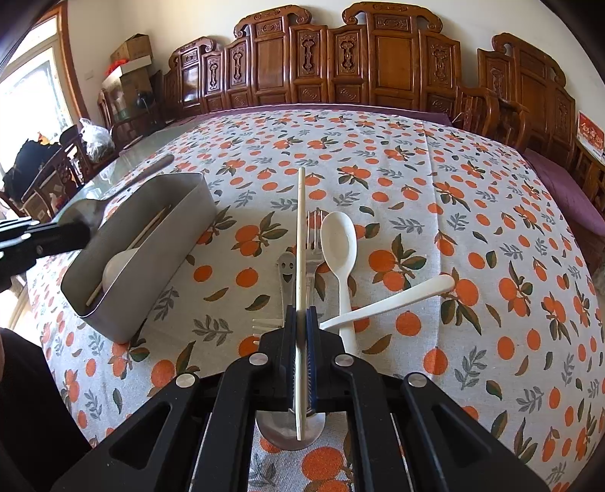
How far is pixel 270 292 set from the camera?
0.632 feet

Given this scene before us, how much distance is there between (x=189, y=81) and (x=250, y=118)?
1353 millimetres

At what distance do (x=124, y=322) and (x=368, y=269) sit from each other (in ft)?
0.74

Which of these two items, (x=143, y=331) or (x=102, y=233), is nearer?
(x=143, y=331)

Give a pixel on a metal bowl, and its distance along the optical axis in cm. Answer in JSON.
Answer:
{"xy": [290, 429], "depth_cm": 10.3}

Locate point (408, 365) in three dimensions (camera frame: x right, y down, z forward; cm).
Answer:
(7.4, 8.2, 13.6)

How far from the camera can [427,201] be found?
10.03 inches

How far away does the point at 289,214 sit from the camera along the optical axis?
0.26m

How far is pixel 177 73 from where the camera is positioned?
4.248ft

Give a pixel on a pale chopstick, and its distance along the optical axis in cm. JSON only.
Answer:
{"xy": [300, 242], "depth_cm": 15.2}

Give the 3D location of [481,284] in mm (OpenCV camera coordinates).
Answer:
(167, 34, 169)

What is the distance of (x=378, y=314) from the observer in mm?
167

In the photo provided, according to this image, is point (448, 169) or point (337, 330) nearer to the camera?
point (337, 330)

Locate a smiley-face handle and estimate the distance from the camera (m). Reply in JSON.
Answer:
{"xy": [286, 267], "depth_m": 0.208}

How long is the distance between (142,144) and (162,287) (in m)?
0.87

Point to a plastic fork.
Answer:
(263, 326)

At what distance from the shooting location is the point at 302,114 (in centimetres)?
56.2

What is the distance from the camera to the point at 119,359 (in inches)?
5.95

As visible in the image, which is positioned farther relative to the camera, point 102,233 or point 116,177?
point 116,177

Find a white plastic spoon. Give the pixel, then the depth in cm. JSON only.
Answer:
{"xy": [340, 250], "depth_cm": 20.6}

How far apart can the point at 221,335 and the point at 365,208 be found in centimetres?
19.6

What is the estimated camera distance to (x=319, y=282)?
19.4cm

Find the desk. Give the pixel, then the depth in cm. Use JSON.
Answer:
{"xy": [454, 189], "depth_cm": 27.0}
